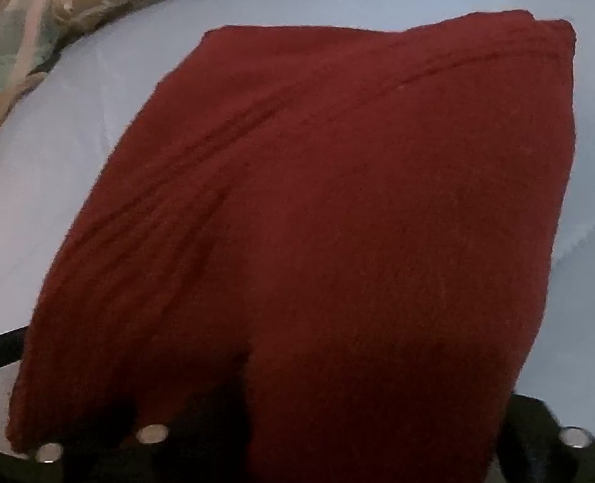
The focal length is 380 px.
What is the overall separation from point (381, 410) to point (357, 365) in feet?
0.037

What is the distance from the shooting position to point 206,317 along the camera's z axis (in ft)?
0.339

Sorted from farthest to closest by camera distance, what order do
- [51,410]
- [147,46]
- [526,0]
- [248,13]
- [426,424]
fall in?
[147,46] → [248,13] → [526,0] → [51,410] → [426,424]

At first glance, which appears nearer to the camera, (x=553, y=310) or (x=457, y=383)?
(x=457, y=383)

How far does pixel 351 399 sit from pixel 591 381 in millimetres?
96

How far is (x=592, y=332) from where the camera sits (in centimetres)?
10.9

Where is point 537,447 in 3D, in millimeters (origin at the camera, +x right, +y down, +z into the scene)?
(47, 42, 59)

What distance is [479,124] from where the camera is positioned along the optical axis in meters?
0.095

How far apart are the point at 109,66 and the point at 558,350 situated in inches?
21.60

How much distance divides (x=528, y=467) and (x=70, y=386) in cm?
12.9

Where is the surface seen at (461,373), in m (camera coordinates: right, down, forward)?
(0.035, 0.029, 0.075)

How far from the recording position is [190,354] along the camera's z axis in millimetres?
102

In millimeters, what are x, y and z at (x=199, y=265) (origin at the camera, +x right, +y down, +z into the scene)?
(-29, 7, 110)

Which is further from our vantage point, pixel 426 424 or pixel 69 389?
pixel 69 389

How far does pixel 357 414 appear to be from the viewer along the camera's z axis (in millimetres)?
76

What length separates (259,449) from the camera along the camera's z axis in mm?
82

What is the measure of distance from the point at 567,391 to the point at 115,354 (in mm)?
151

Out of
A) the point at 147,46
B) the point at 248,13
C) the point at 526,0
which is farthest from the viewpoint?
the point at 147,46

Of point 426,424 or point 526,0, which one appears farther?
point 526,0

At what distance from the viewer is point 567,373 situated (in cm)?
10.6

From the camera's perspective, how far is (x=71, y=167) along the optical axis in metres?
0.308

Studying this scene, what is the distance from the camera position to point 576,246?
0.128 metres
